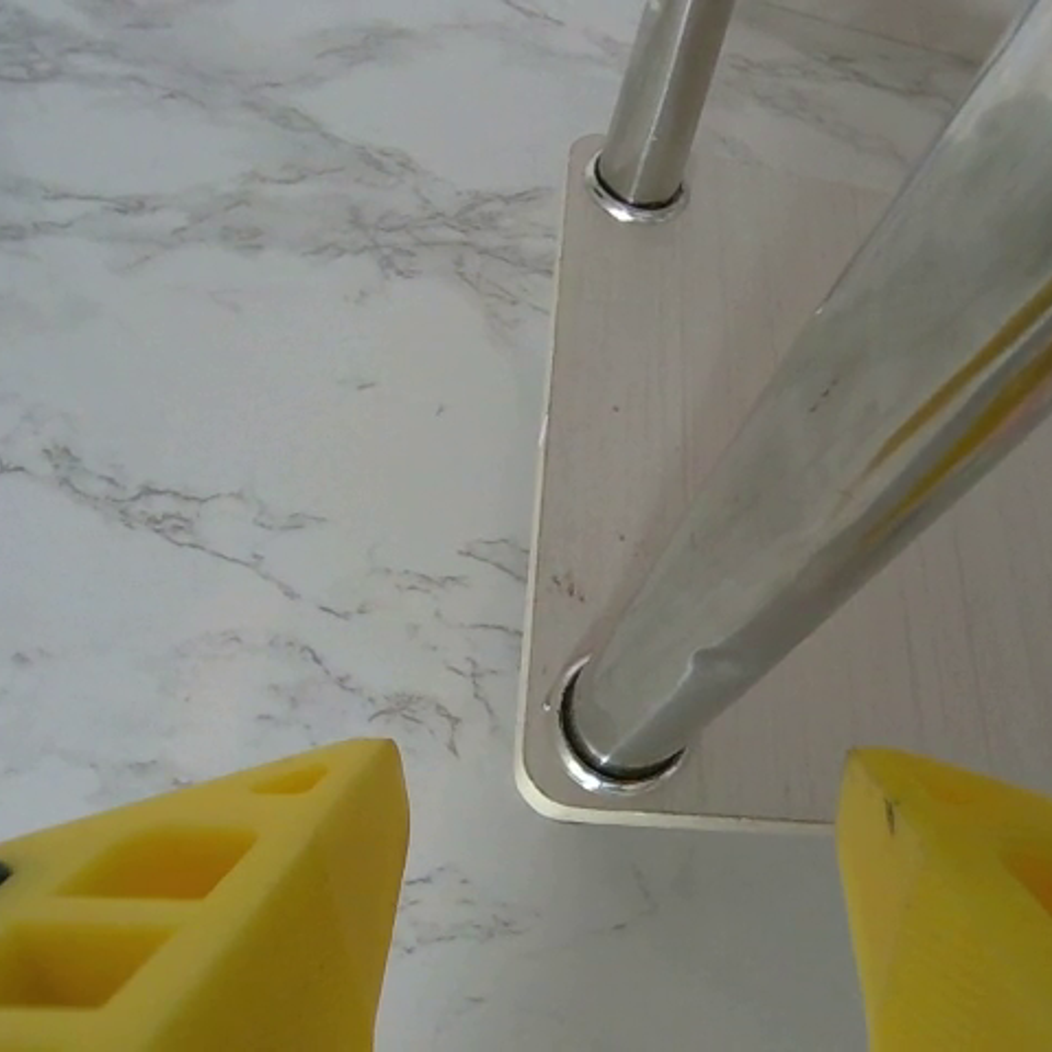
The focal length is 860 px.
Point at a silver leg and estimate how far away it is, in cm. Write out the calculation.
Pixel: (636, 174)
Edges: (620, 95), (697, 115)
Size in pixels = sqrt((697 - 620)^2 + (115 - 95)^2) = 80 px
Real size ≈ 2.1 cm
Distance from the camera = focal length * real size / size in pixels = 860 * 2.1 / 80 = 22.6 cm
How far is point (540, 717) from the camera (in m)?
0.184
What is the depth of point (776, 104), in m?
0.397
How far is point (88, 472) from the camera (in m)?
0.245
